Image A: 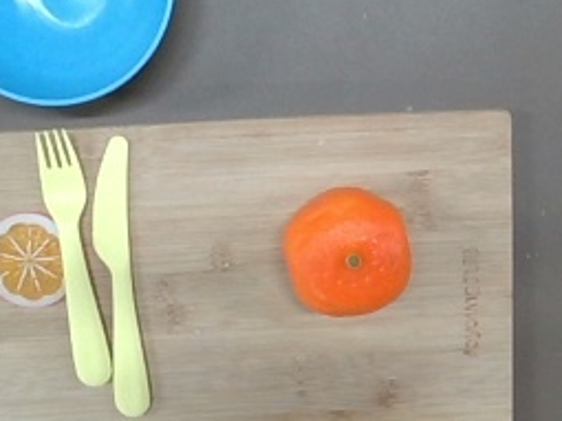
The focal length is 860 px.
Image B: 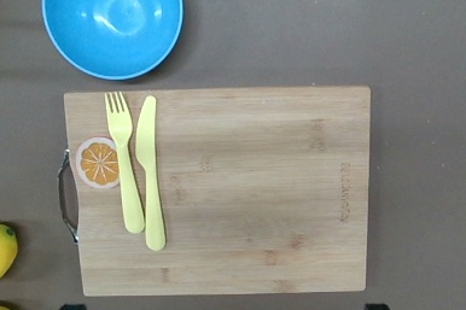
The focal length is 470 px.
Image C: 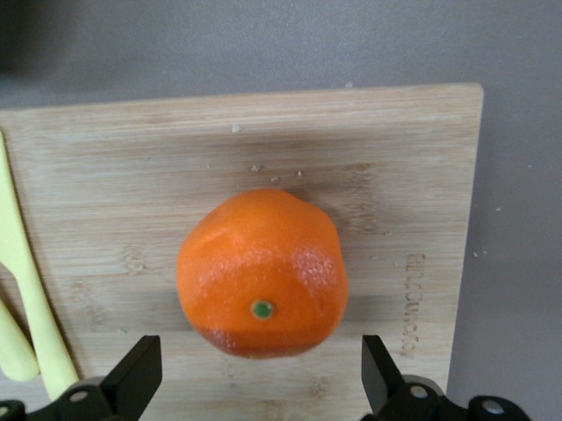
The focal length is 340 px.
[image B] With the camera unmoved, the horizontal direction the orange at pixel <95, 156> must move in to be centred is right.
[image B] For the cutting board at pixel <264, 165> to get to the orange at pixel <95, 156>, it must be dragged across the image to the left.
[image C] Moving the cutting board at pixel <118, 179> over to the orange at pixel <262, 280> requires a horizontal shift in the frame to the right.
